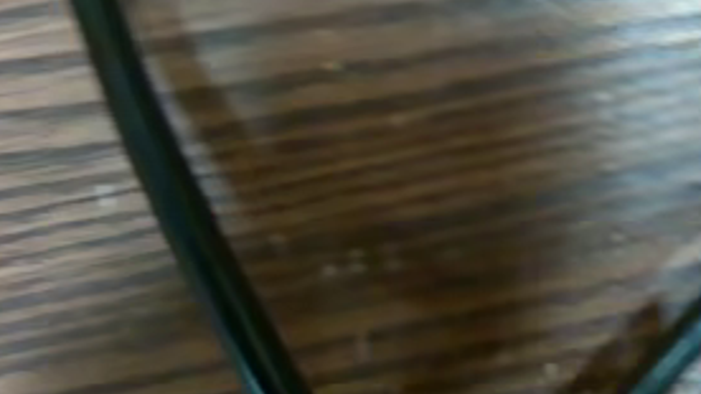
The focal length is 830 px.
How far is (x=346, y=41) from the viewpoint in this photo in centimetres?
9.6

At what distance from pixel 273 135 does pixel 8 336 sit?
4.0cm

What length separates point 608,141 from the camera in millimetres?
95

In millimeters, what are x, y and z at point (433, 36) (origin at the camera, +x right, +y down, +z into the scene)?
(10, -18, 95)

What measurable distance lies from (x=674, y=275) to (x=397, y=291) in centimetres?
3.4

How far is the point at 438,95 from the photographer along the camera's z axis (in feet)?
0.317

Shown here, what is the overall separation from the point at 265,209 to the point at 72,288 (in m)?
0.024

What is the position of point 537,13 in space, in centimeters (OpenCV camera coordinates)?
(2.1, -2.1, 9.3)

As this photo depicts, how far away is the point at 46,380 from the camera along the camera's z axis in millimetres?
109

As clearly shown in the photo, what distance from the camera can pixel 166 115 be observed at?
0.100 m

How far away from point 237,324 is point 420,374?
0.075 ft

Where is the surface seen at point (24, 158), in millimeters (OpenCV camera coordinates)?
(-36, -4, 103)

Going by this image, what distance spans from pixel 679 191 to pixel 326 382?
0.049 m

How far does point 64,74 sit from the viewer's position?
0.101 metres

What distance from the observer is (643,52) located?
93 mm

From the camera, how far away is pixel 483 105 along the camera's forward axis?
96mm

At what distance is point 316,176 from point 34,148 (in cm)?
3.1

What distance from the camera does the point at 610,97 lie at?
3.71 inches
